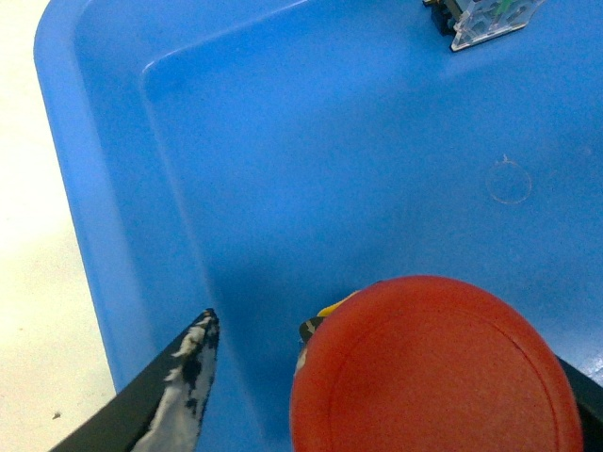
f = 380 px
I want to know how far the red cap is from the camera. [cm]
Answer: around 5.4cm
